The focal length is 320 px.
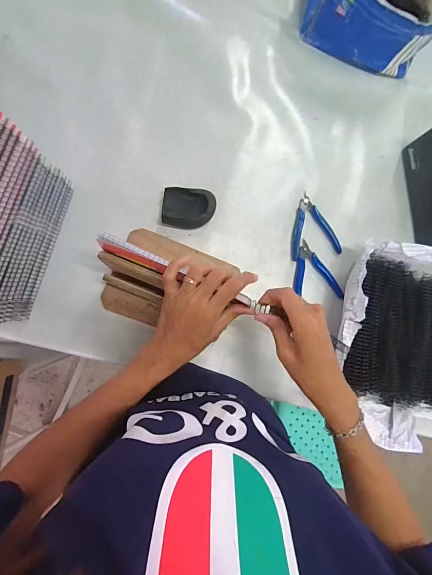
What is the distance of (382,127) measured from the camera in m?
0.581

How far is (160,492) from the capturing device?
0.234m

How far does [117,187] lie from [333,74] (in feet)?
1.422

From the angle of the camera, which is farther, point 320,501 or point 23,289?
point 23,289

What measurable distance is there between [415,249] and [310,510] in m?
0.414

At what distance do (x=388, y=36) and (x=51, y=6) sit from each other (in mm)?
542

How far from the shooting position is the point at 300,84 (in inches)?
21.86

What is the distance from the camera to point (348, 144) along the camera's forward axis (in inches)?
22.54

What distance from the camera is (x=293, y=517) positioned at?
231 millimetres

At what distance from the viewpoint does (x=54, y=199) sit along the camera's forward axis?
45.7 centimetres

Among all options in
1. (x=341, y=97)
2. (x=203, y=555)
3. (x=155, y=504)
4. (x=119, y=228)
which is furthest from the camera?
(x=341, y=97)

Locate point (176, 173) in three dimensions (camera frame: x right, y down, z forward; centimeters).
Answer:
(-6.6, -19.1, 52.8)

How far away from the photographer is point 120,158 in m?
0.510

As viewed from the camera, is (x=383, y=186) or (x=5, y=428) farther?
(x=5, y=428)

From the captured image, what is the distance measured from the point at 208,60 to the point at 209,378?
20.46 inches

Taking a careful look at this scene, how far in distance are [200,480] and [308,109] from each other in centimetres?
59.4

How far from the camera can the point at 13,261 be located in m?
0.409

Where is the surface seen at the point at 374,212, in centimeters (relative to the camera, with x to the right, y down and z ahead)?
(29.2, -13.7, 58.0)

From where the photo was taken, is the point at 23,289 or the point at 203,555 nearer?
the point at 203,555

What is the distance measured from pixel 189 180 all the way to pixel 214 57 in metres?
0.214

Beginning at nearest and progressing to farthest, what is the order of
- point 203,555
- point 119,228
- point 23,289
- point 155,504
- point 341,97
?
point 203,555 < point 155,504 < point 23,289 < point 119,228 < point 341,97

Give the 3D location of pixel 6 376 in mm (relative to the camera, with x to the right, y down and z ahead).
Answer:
(-418, 179, 631)

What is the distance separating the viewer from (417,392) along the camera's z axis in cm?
50.8
